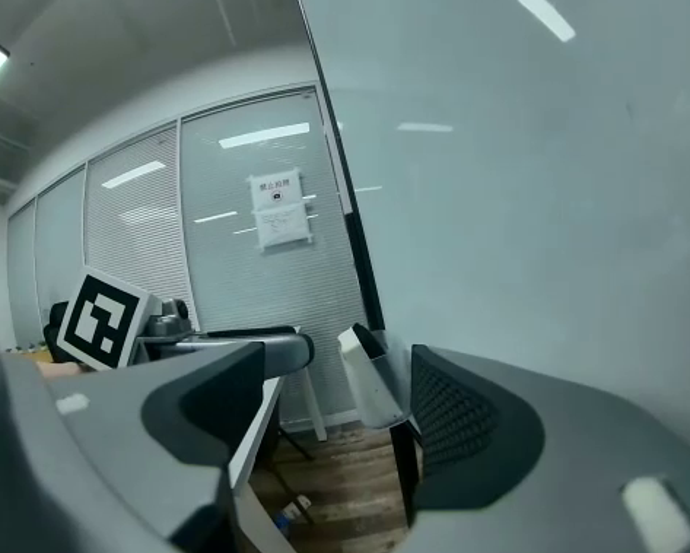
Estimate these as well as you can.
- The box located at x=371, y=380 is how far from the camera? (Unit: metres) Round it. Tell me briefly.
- Depth: 0.2 metres.
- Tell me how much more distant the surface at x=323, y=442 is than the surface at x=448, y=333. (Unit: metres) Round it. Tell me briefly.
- 1.0 metres, approximately.
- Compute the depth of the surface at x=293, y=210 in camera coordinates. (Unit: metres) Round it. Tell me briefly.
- It's roughly 1.3 metres from the lens.
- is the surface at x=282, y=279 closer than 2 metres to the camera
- Yes
